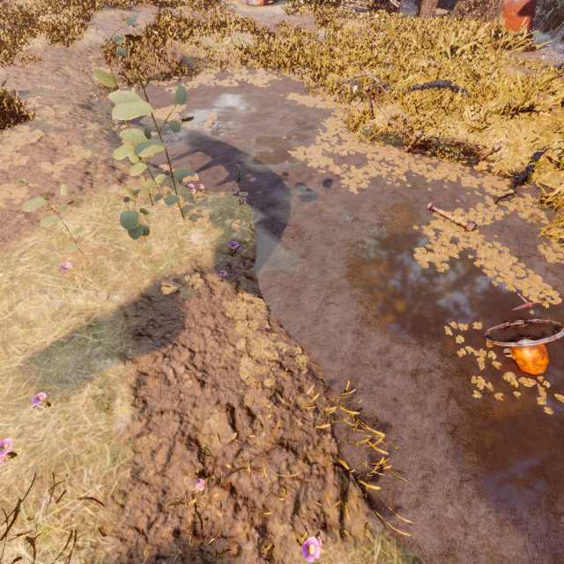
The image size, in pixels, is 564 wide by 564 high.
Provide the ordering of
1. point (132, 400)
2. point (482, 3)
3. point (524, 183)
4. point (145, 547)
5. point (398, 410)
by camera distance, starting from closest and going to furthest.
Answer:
point (145, 547), point (132, 400), point (398, 410), point (524, 183), point (482, 3)

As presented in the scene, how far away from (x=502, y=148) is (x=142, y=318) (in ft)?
33.3

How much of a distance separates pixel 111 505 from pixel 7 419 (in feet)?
5.37

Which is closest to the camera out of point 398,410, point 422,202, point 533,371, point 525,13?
point 398,410

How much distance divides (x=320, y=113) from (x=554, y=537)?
11374 millimetres

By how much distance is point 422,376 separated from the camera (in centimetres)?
450

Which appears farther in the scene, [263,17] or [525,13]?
[263,17]

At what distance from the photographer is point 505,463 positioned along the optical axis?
3840mm

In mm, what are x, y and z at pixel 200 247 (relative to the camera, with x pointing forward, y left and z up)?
(5742, 1660, 709)

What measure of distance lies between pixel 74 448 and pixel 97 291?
235 centimetres

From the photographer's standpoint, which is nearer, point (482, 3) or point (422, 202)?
point (422, 202)

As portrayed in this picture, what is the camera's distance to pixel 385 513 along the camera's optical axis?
11.3ft

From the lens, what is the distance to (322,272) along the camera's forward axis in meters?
5.67

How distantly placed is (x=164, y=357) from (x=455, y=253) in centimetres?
613

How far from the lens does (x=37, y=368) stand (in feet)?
12.5

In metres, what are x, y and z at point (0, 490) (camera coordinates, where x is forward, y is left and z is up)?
(2.93, 2.93, -2.17)

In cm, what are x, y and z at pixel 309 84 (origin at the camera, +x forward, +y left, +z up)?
(1048, -103, 736)

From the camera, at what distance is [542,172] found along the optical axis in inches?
305

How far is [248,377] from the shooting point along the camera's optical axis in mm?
4191

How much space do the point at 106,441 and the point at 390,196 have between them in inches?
295

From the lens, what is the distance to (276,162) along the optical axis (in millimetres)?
7977

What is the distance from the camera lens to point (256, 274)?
5562mm

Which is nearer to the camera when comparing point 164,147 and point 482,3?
point 164,147
